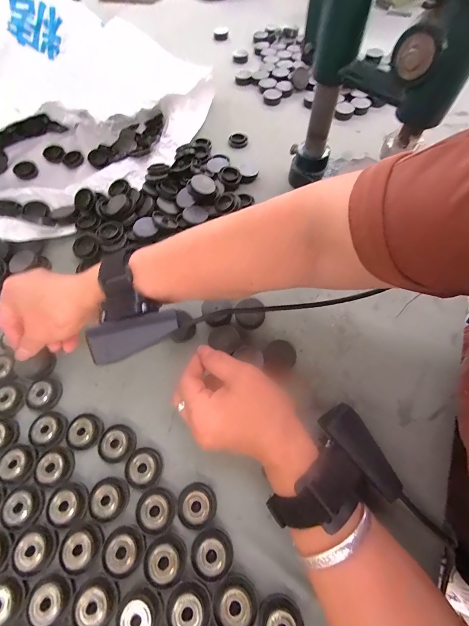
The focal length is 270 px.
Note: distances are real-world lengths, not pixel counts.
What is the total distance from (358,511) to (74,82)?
682mm

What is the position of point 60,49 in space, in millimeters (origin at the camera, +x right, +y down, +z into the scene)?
(-305, -461, 478)

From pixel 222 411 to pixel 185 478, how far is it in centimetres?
8.9

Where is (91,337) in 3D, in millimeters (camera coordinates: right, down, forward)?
(-107, 18, 204)

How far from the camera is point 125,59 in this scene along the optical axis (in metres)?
0.464

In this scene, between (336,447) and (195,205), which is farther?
(195,205)

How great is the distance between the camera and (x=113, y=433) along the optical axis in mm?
246

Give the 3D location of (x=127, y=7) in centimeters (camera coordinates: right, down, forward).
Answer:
(-29.8, -84.6, 75.6)

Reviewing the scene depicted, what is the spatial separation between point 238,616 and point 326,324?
0.251 metres

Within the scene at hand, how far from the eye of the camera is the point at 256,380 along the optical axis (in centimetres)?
21.5

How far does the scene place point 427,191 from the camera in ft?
0.441

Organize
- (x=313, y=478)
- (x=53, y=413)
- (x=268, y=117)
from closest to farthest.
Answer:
(x=313, y=478) < (x=53, y=413) < (x=268, y=117)

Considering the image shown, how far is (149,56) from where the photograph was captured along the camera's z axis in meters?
0.470

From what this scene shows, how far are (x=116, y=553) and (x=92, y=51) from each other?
0.675m

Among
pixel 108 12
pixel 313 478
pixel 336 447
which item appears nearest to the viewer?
pixel 313 478

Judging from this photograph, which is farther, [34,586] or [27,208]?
[27,208]

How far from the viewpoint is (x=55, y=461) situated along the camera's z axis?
24.0cm

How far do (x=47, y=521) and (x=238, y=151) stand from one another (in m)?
0.515

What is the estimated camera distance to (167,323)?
21.5 cm

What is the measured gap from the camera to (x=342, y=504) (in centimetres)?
18.5

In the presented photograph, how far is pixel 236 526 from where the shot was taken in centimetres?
22.4

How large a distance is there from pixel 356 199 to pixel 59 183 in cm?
44.5

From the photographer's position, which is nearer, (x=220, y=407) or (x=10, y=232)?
(x=220, y=407)
